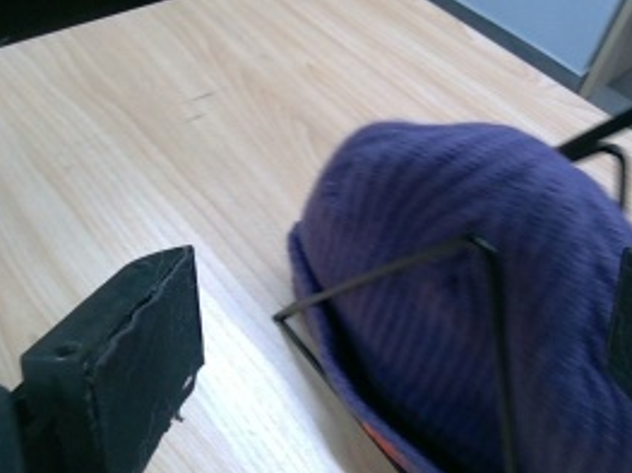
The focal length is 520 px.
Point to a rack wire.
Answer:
(397, 267)

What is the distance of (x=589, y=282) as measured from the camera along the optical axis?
138 mm

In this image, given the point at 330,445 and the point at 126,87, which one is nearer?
the point at 330,445

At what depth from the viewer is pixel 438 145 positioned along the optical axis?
0.16 m

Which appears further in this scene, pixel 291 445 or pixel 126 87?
pixel 126 87

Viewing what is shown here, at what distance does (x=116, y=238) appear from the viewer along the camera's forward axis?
0.35 meters

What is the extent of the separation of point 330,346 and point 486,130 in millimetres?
132

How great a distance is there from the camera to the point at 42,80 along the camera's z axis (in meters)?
0.44

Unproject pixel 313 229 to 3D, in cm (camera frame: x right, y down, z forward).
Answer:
(-0.1, -0.3, 23.7)

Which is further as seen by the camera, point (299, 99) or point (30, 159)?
point (299, 99)

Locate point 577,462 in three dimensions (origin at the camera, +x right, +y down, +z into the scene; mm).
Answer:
(82, 71, 156)

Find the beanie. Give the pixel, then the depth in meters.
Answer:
(477, 301), 0.165 meters

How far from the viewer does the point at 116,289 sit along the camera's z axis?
0.266 feet

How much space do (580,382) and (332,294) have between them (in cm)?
11.1

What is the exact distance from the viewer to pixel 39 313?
0.31m

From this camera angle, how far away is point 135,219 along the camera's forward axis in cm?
35.6

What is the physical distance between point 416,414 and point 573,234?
0.12m

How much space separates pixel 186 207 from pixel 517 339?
26.1 cm

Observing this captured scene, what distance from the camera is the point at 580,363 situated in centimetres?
14.5
